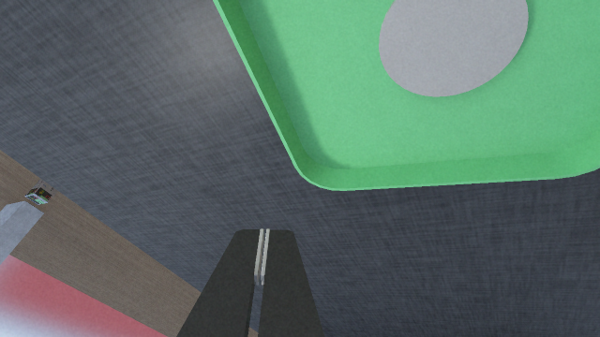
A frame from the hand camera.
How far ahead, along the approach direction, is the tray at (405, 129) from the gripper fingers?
around 6.9 in
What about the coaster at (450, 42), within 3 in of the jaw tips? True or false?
false
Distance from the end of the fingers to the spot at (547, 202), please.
around 12.7 in
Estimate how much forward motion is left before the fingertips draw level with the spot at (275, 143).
around 8.3 in
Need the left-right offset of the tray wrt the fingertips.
right: 3.9 in
